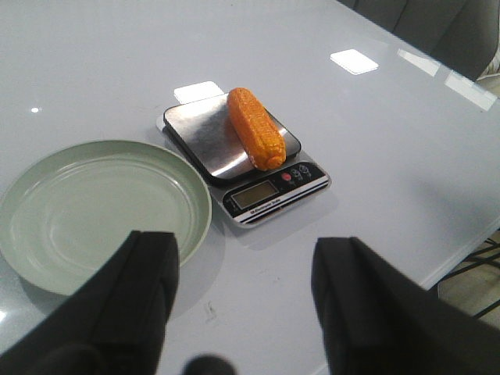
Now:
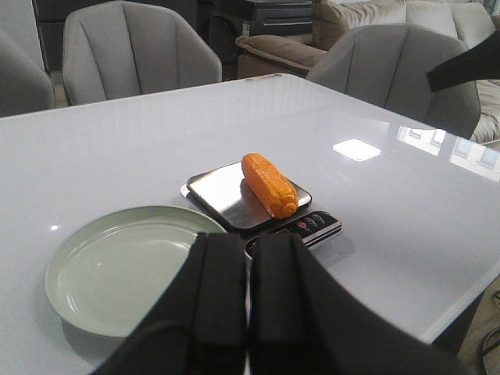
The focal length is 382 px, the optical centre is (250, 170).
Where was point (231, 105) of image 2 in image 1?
[224, 12]
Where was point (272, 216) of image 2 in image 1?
[255, 167]
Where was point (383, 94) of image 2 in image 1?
[396, 12]
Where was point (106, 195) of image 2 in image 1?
[72, 117]
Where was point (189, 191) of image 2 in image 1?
[165, 124]
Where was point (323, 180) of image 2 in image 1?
[316, 120]
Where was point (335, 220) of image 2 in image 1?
[323, 174]
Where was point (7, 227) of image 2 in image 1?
out of view
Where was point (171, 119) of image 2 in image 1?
[152, 24]
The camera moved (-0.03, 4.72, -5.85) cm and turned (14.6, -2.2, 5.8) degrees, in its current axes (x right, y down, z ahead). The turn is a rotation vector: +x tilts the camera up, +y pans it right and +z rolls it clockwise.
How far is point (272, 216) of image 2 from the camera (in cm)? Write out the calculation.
Same point in image 1: (255, 167)
Lens distortion: small
Corrected for the turn = (255, 167) rotated by (-14.6, 2.2, -5.8) degrees = (275, 265)
Disparity in y = 265 - 216 = 49 px
Pixels from centre = 265 - 170 = 95 px
Depth = (focal length * move down - pixels from centre * move ahead) / disparity = (382 * 4.72 - 95 * (-5.85)) / 49 = (1803.04 - (-555.75)) / 49 = 2358.79 / 49 = 48.1 cm
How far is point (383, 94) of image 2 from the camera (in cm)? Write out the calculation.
Same point in image 1: (396, 12)
Lens distortion: small
Corrected for the turn = (396, 12) rotated by (-14.6, 2.2, -5.8) degrees = (391, 102)
Disparity in x = 391 - 383 = 8 px, too small to triangulate
Depth by eye ≈ 118.0 cm
